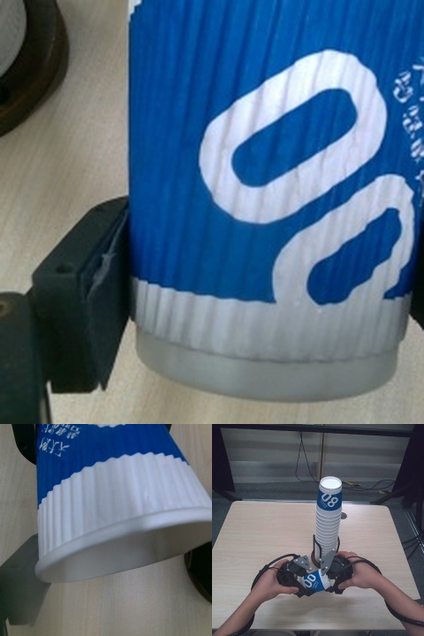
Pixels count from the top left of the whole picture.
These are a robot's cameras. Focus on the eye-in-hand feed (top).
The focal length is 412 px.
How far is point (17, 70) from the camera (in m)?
0.164
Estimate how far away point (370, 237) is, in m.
0.064
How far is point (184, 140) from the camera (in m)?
0.063
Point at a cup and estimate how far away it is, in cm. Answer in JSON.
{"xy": [271, 160], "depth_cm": 6.0}
